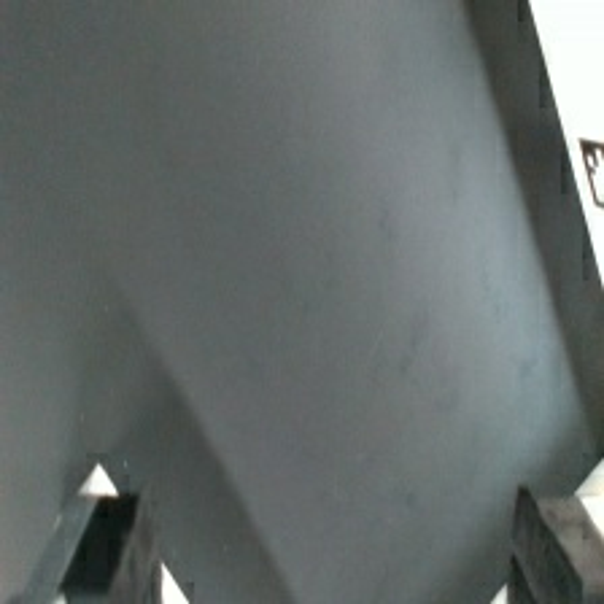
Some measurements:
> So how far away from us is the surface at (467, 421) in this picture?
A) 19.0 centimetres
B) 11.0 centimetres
A
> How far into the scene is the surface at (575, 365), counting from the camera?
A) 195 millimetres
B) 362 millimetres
A
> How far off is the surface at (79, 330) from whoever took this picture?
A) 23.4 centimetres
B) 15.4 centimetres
B
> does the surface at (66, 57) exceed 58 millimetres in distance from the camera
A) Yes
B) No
A
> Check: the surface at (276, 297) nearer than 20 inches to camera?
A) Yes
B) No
A
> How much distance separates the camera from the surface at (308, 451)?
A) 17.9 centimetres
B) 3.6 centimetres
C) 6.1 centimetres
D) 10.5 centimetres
A
